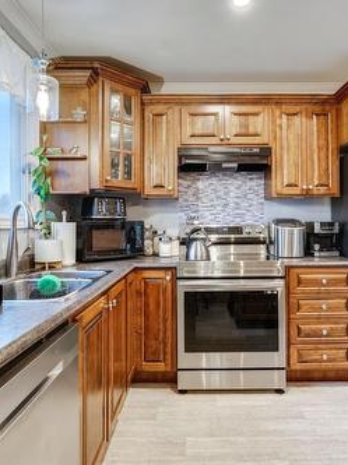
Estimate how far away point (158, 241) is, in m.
3.49
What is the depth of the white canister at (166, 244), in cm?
329.9
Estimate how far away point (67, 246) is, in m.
2.69
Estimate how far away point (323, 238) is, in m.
3.39
